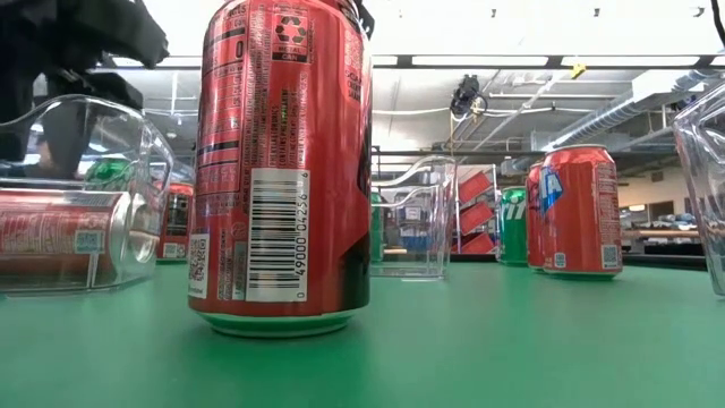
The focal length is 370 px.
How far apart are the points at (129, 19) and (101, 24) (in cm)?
1.9
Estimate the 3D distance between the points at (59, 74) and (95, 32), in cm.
5.6
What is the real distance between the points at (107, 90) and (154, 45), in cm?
9.9
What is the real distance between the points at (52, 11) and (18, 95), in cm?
6.6
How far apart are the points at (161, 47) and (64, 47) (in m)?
0.071
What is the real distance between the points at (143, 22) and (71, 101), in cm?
10.1
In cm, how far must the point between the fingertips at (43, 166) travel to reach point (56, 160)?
2.7
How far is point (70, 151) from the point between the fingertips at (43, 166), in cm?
3.0
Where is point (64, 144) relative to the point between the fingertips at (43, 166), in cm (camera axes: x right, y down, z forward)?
-0.7, -2.0, 2.7
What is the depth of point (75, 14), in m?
0.263
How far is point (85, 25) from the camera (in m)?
0.263
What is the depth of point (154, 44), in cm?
29.7
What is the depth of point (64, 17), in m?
0.263
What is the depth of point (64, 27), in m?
0.263
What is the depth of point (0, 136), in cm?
24.3
